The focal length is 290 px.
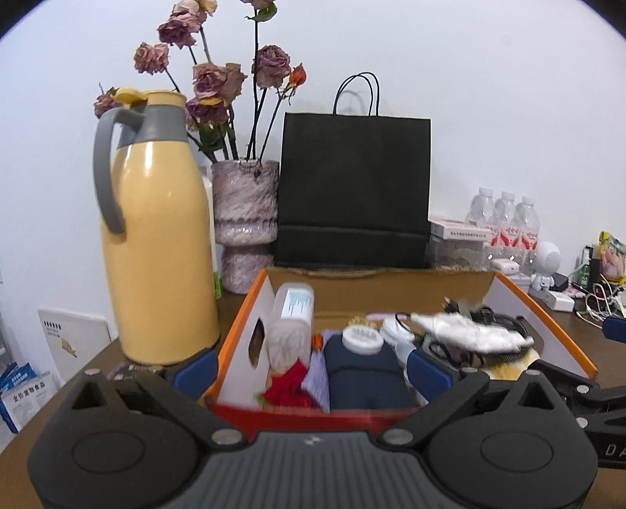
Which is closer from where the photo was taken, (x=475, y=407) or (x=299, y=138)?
(x=475, y=407)

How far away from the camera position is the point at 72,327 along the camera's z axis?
2.353 feet

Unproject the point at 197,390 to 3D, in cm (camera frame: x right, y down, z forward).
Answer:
(-5.1, 4.7, 11.4)

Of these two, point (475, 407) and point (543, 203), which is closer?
point (475, 407)

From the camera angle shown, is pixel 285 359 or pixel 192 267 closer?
pixel 285 359

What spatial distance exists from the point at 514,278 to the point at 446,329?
37.1 centimetres

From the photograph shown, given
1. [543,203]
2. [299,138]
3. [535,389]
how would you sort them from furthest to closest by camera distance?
[543,203] > [299,138] > [535,389]

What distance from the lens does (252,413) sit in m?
0.160

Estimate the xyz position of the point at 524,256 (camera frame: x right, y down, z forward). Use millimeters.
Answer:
(473, -60, 525)

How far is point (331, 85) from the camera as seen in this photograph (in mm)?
491

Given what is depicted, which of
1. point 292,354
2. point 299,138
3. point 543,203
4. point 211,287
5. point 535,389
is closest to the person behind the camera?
point 535,389

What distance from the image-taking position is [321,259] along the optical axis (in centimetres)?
49.6

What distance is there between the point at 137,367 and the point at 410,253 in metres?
0.443

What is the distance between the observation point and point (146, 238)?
10.03 inches

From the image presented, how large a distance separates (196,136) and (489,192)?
22.95 inches

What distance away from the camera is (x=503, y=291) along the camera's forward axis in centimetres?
33.2

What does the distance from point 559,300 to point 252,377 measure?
2.006 ft

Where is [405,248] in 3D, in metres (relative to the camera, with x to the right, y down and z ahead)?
(0.156, -0.059, 0.475)

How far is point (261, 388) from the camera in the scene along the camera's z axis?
0.816 ft

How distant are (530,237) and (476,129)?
0.265m

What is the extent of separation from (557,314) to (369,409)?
0.522 m

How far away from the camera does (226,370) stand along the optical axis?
0.641 feet

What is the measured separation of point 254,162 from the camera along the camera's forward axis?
0.440 meters
